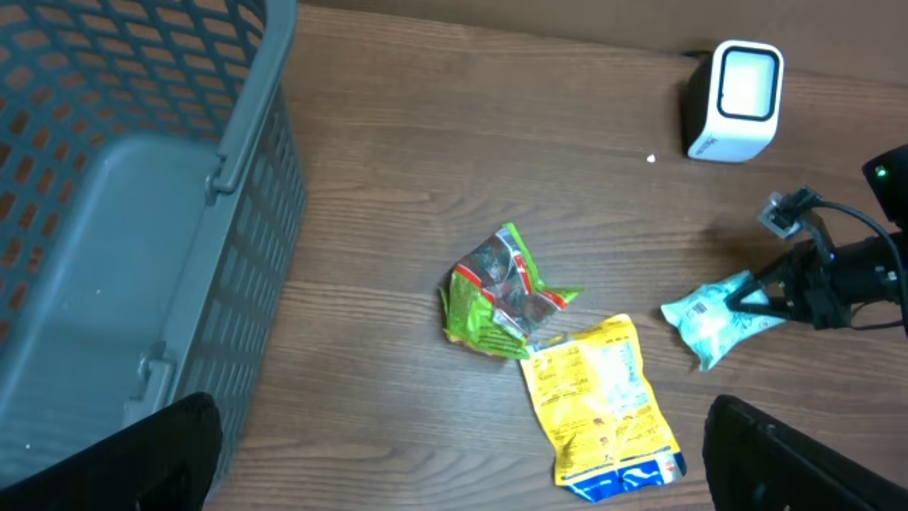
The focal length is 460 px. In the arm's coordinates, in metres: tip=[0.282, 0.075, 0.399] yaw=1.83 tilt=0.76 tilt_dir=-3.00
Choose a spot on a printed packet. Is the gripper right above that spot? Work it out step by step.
Printed packet: pixel (603, 423)
Spot straight below the gripper: (413, 403)
Error right in the image ≈ 0.197 m
Error up in the image ≈ -0.019 m
Image right, in the arm's axes = (cos(yaw), sin(yaw)) = (cos(1.83), sin(1.83)) = (-0.256, 0.967)
Image up, in the arm's axes = (-sin(yaw), cos(yaw)) = (-0.967, -0.256)
Move = error right * image right + error up * image up = 0.197 * (-0.256, 0.967) + (-0.019) * (-0.967, -0.256) = (-0.032, 0.195) m
Target = tip + move = (0.282, 0.075) + (-0.032, 0.195) = (0.250, 0.270) m
Length of the move = sqrt((-0.032)^2 + 0.195^2) = 0.198 m
Lined up (within 0.02 m)? 0.198 >= 0.02, so no
